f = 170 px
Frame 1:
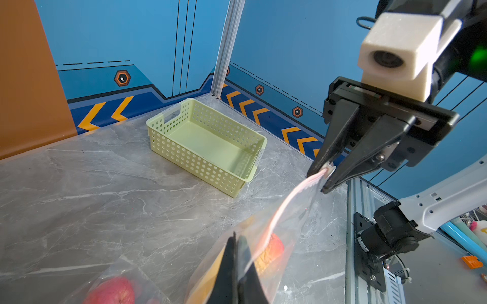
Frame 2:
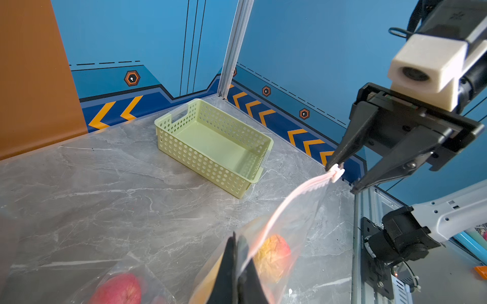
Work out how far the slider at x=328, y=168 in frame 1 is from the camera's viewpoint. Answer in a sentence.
It's 16.6cm away.
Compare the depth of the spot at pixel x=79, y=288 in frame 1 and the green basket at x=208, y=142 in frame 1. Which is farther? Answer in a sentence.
That's the green basket at x=208, y=142 in frame 1.
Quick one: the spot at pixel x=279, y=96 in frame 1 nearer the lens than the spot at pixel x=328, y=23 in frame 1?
nope
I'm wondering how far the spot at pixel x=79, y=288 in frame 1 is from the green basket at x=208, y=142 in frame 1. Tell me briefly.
About 41.0cm, straight-line.
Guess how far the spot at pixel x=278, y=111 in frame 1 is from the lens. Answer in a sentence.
The depth is 78.7cm.
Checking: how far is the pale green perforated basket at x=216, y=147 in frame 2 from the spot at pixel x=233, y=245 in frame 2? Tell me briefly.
Estimated: 48.6cm.
